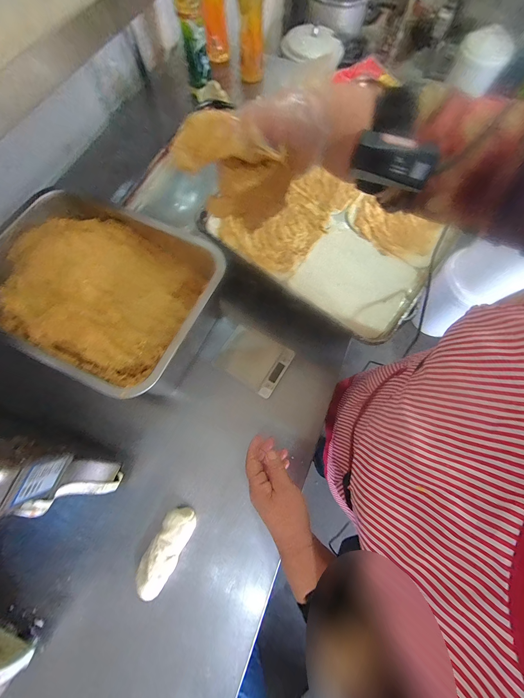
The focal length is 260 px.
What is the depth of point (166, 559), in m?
0.372
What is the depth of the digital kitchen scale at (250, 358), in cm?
49.2
